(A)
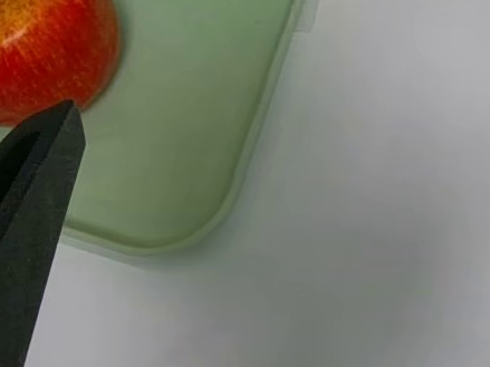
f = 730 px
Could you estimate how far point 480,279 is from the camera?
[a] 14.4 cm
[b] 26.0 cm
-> [b]
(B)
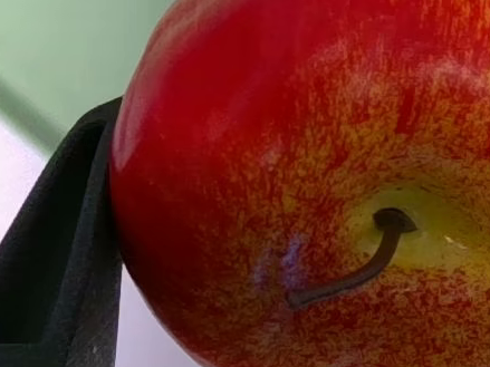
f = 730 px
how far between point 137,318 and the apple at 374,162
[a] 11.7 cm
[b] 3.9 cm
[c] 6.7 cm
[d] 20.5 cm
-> [d]
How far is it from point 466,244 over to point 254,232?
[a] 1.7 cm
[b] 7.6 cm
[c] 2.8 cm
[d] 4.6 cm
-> [c]
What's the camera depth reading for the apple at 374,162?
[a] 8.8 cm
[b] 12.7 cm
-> [a]
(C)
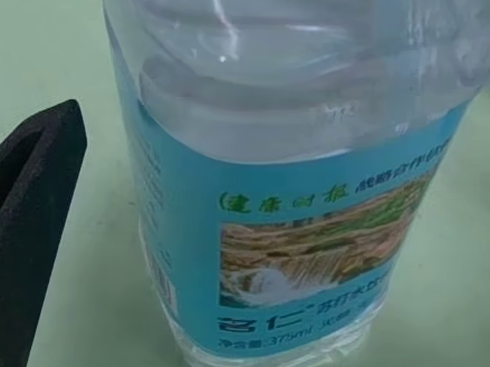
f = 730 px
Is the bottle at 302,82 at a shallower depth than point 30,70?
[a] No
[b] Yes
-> [b]
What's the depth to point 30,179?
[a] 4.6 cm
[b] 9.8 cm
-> [b]
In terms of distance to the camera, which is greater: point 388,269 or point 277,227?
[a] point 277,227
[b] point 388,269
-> [b]
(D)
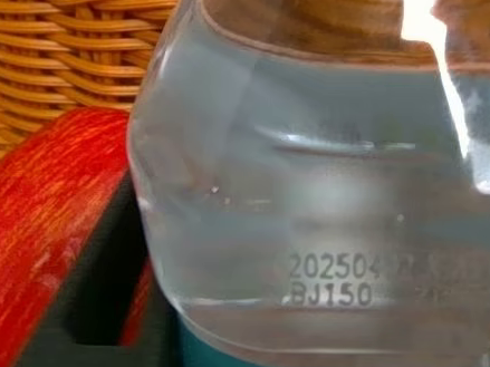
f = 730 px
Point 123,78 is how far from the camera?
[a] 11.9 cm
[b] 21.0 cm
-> [b]
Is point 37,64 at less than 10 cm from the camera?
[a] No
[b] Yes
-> [a]
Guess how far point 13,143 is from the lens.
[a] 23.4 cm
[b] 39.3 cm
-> [a]
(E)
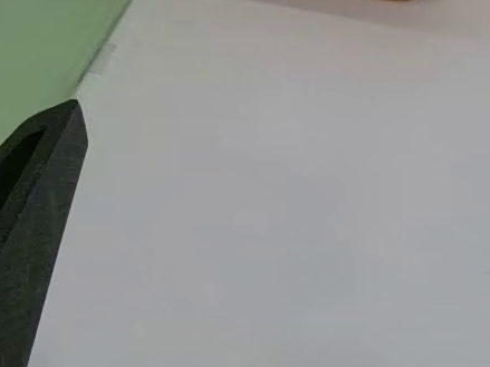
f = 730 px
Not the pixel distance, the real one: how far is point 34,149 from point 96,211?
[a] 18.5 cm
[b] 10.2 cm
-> [a]
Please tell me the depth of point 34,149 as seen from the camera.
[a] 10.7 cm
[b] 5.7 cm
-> [a]
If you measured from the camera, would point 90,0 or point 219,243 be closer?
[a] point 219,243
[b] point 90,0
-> [a]
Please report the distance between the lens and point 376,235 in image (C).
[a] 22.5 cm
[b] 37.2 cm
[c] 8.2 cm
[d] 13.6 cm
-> [d]
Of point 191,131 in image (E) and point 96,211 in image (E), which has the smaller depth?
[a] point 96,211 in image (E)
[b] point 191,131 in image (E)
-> [a]
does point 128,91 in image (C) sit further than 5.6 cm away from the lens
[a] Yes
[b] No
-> [a]
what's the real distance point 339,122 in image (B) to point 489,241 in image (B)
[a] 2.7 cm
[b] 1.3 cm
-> [a]
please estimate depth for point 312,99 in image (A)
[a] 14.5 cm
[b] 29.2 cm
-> [b]
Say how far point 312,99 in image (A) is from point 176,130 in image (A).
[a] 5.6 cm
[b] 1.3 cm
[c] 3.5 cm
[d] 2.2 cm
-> [a]
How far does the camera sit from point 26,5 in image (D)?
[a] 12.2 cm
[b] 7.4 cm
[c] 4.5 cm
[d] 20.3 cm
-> [d]
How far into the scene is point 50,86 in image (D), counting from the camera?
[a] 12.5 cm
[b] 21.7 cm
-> [b]
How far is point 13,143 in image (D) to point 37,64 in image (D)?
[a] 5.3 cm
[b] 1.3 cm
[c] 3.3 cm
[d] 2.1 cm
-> [c]
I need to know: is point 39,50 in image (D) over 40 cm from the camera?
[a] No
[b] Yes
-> [a]
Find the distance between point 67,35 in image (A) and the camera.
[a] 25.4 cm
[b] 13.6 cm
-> [a]
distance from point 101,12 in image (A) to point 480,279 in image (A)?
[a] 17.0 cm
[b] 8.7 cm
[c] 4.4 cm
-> [a]
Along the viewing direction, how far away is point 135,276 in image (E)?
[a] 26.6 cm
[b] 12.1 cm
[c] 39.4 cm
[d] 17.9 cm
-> [a]
